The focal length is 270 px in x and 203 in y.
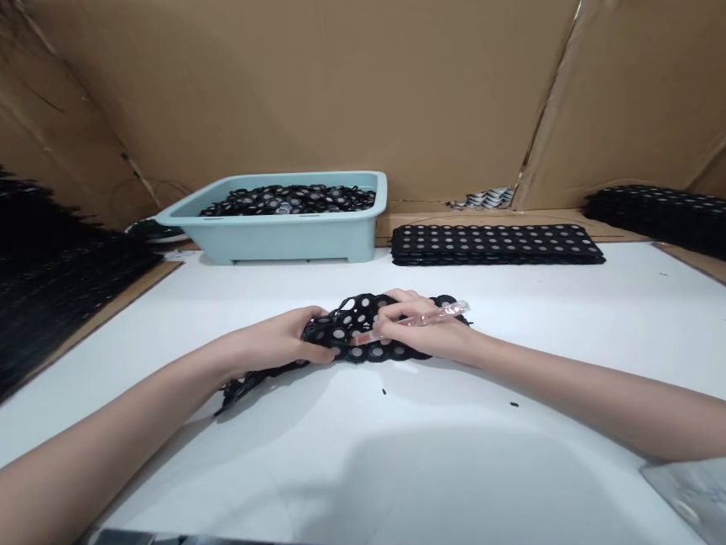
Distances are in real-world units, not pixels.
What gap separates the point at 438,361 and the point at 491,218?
1.362ft

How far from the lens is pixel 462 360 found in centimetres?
22.3

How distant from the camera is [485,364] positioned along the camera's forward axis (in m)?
0.217

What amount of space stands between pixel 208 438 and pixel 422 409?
177 millimetres

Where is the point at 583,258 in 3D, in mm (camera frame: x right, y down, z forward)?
(330, -29, 379)

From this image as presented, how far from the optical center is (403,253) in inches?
16.36

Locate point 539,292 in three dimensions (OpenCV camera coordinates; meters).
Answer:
(0.233, 0.034, 0.339)

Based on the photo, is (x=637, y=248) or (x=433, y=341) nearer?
(x=433, y=341)

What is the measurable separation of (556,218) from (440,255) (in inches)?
11.92

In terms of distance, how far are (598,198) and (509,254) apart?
0.288m

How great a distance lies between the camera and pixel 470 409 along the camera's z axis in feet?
0.736

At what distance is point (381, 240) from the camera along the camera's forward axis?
495mm

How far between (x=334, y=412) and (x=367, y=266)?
0.259m

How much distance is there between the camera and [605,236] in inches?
17.10

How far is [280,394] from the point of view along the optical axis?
255 mm

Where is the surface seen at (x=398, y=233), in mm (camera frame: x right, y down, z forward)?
(63, -90, 456)

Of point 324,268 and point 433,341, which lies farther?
point 324,268

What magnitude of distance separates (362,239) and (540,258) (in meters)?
0.272

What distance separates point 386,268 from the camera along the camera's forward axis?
1.369 feet

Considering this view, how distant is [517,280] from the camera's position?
1.192 feet
